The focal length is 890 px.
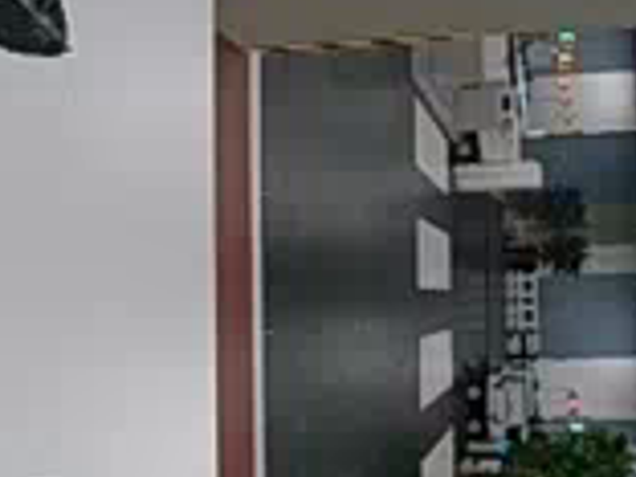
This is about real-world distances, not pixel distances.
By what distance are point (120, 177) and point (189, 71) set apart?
13.3cm

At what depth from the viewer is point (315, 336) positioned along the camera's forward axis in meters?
4.013

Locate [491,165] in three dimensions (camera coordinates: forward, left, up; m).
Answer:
(8.285, -1.653, 0.690)

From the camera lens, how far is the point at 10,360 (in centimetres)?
43.9

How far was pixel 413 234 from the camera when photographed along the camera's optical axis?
6.704 metres

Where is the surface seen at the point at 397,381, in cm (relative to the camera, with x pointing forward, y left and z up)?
(579.3, -53.5, -94.4)

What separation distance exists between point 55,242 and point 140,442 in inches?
5.91

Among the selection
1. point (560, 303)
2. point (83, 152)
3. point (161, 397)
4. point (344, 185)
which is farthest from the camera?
point (560, 303)

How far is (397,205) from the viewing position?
236.10 inches

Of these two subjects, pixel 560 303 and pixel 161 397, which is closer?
pixel 161 397

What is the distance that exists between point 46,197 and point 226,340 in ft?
8.151

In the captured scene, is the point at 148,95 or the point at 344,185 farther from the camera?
the point at 344,185

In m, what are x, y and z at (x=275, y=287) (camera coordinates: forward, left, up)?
(3.470, 0.155, -0.193)

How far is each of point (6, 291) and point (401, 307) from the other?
572.5 cm

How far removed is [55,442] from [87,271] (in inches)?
3.77

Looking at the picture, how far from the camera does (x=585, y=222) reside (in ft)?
28.783

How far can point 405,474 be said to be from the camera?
6015mm

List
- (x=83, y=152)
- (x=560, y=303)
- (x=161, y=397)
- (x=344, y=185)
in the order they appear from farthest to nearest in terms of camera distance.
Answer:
(x=560, y=303)
(x=344, y=185)
(x=161, y=397)
(x=83, y=152)

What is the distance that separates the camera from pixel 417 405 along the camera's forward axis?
6.591 meters

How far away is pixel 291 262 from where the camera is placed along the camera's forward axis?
368.0 cm

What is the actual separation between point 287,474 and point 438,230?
14.335 feet

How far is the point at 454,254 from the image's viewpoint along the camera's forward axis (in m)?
8.396
